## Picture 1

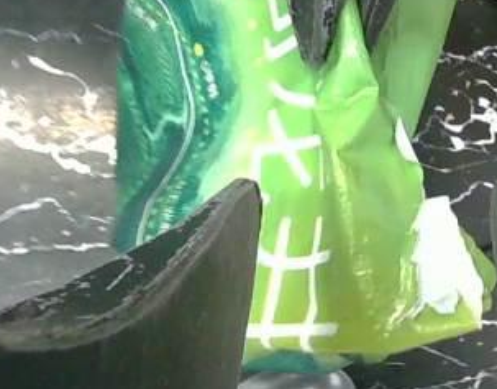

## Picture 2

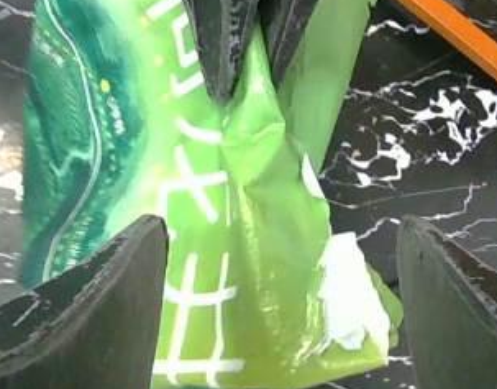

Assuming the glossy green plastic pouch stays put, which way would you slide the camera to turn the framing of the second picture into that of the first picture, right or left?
left
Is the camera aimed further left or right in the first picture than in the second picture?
left
